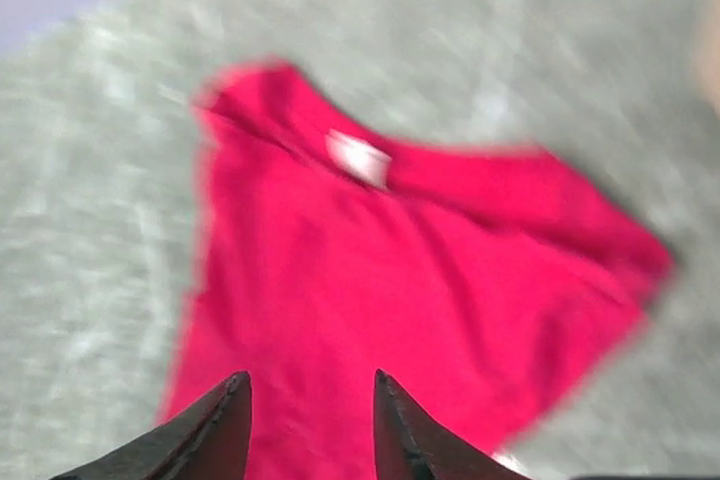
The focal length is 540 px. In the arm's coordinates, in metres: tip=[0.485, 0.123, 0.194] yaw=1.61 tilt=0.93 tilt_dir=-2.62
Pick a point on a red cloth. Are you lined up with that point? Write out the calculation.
Red cloth: pixel (481, 279)
Spot straight below the gripper: (480, 331)
Gap right in the picture ≈ -0.001 m
Gap up in the picture ≈ 0.027 m
Picture right, in the arm's axes = (cos(yaw), sin(yaw)) = (cos(1.61), sin(1.61)) = (-0.039, 0.999)
Picture up, in the arm's axes = (-sin(yaw), cos(yaw)) = (-0.999, -0.039)
Move = gap right × picture right + gap up × picture up = -0.001 × (-0.039, 0.999) + 0.027 × (-0.999, -0.039) = (-0.027, -0.002) m
Goal = tip + move = (0.485, 0.123) + (-0.027, -0.002) = (0.458, 0.121) m
Length of the move = √((-0.027)² + (-0.002)²) = 0.027 m
Lined up (within 0.02 m)? 0.027 ≥ 0.02, so no
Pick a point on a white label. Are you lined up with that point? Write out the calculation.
White label: pixel (353, 153)
Spot straight below the gripper: (480, 331)
Gap right in the picture ≈ -0.081 m
Gap up in the picture ≈ 0.102 m
Picture right, in the arm's axes = (cos(yaw), sin(yaw)) = (cos(1.61), sin(1.61)) = (-0.039, 0.999)
Picture up, in the arm's axes = (-sin(yaw), cos(yaw)) = (-0.999, -0.039)
Move = gap right × picture right + gap up × picture up = -0.081 × (-0.039, 0.999) + 0.102 × (-0.999, -0.039) = (-0.099, -0.085) m
Goal = tip + move = (0.485, 0.123) + (-0.099, -0.085) = (0.386, 0.038) m
Length of the move = √((-0.099)² + (-0.085)²) = 0.130 m
Lined up (within 0.02 m)? 0.130 ≥ 0.02, so no
